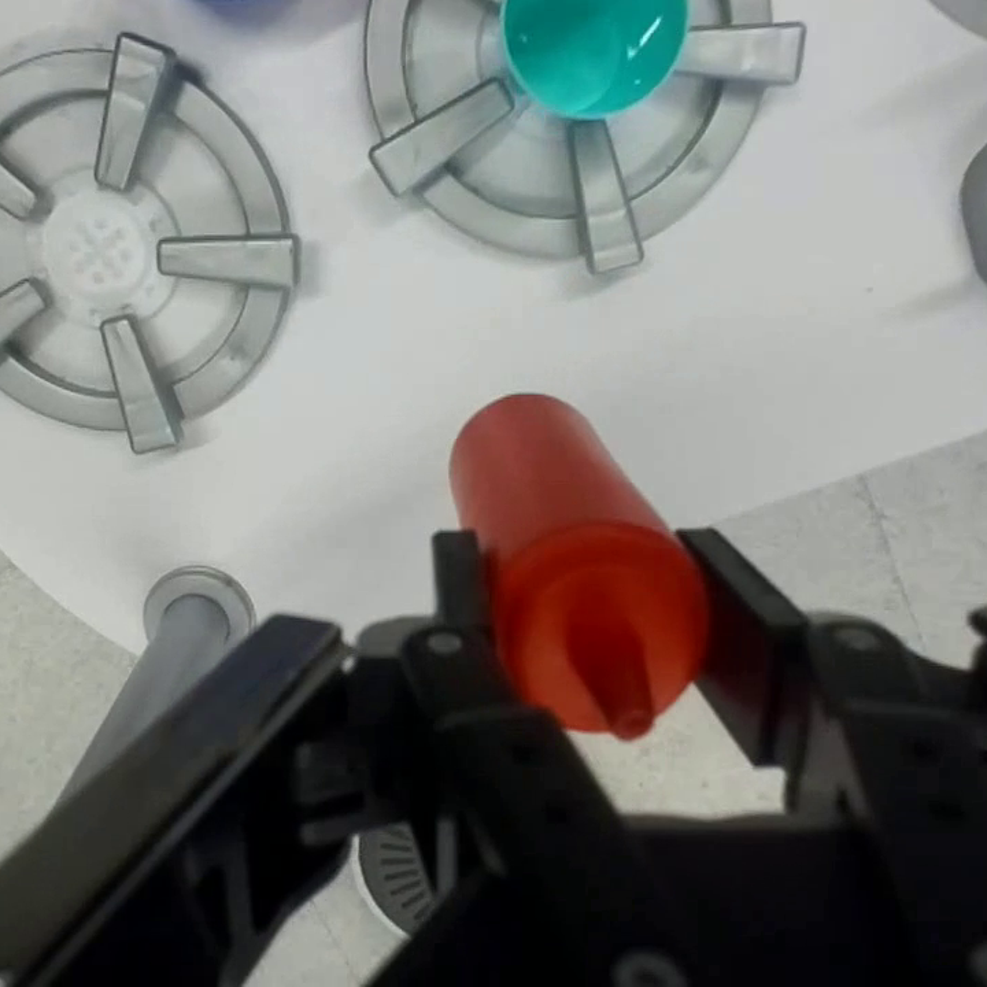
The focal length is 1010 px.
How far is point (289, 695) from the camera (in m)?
0.11
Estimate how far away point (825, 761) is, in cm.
10.7
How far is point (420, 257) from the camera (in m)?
0.35
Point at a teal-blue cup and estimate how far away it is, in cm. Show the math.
Position in the image: (592, 50)
Edge pixels: (507, 59), (677, 59)
Apparent size = 677 - 507 = 170 px
True size ≈ 4.4 cm
Depth = focal length * true size / apparent size = 1010 * 4.4 / 170 = 26.1 cm
